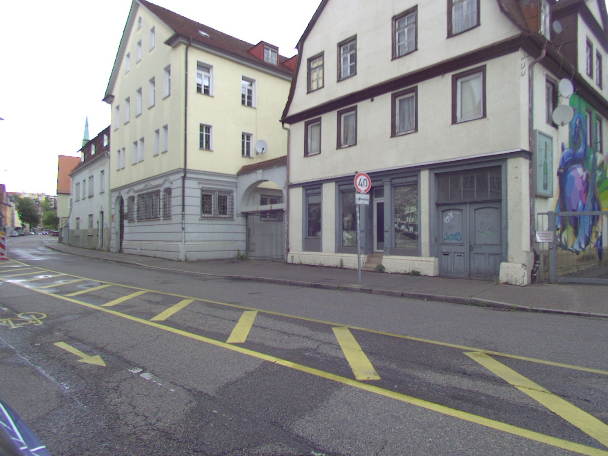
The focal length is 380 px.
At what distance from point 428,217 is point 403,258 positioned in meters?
1.63

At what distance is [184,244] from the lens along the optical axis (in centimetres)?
1910

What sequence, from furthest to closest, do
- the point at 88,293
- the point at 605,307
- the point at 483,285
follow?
1. the point at 483,285
2. the point at 88,293
3. the point at 605,307

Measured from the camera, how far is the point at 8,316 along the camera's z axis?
269 inches

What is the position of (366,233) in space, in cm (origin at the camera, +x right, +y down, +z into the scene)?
(239, 22, 1441)

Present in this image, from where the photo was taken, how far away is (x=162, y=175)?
67.4 feet

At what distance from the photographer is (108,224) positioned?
92.1 feet

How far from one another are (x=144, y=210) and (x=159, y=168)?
3323mm

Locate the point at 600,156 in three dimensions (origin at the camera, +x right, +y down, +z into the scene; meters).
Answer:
(12.42, -2.92, 15.76)

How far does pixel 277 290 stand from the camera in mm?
10397

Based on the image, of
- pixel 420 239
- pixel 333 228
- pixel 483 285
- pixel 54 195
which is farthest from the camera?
pixel 54 195

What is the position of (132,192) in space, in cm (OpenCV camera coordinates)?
(-1097, -218, 2427)

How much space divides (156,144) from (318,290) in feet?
50.6

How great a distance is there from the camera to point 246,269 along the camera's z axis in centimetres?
1569

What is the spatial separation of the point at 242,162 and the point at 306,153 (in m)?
5.56

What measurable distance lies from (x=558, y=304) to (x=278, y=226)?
16.6 metres

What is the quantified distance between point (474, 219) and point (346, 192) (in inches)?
206

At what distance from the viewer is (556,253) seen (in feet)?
34.5

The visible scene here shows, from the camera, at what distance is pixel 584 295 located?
29.0ft

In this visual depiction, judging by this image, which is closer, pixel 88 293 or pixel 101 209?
pixel 88 293

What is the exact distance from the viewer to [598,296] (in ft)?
28.3

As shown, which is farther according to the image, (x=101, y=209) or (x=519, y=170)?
(x=101, y=209)

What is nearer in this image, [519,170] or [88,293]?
[88,293]
